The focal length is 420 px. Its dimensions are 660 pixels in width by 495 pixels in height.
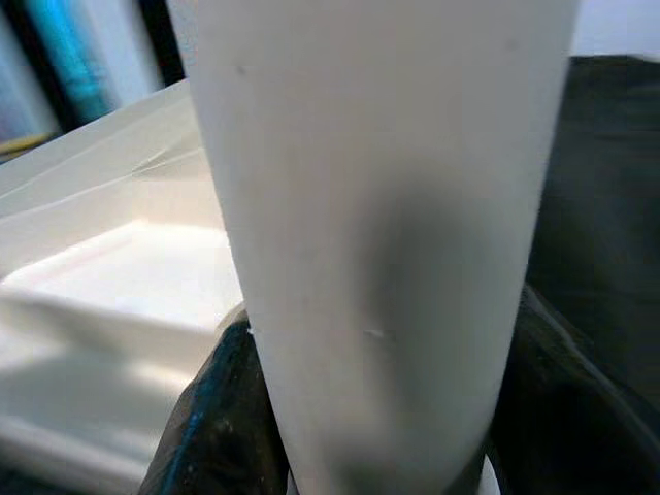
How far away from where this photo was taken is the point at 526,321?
6.4 cm

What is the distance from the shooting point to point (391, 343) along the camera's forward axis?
0.169 feet

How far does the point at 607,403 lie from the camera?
5.5 cm

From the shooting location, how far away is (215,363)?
0.07 metres

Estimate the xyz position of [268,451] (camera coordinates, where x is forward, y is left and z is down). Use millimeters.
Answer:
(61, 9, 31)

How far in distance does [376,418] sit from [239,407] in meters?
0.02

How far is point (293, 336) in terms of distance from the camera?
0.05 metres

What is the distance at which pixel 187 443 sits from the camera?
2.14 inches

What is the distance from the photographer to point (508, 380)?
0.202ft

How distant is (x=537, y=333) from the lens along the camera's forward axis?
0.06m

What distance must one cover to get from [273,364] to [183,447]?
1.6 cm

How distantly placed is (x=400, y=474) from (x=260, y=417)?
21 mm

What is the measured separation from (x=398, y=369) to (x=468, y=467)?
0.02 meters

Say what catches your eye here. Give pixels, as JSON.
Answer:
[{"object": "leg", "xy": [383, 237]}]

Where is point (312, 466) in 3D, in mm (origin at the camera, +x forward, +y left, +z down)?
(62, 3, 34)
